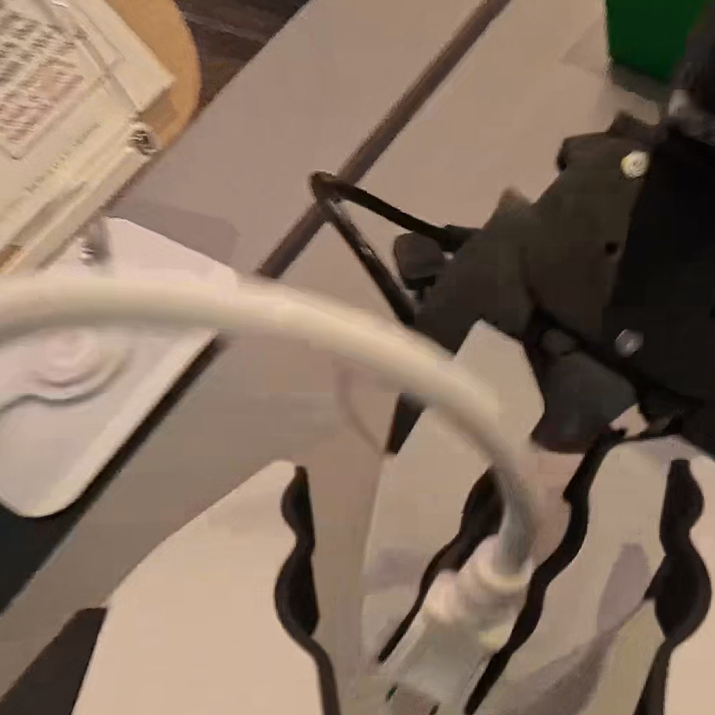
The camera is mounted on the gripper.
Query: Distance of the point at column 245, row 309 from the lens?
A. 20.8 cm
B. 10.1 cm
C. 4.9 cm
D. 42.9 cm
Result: B
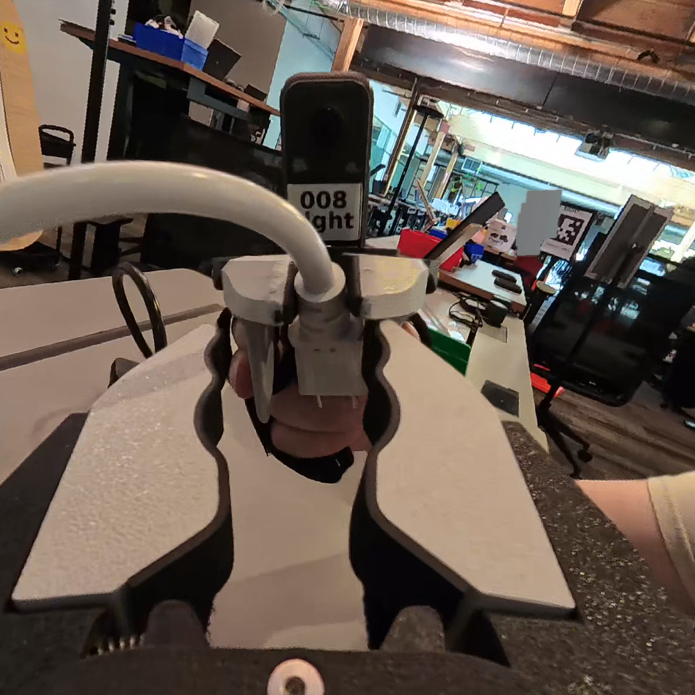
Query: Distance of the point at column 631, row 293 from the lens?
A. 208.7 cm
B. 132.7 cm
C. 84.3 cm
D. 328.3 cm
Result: A
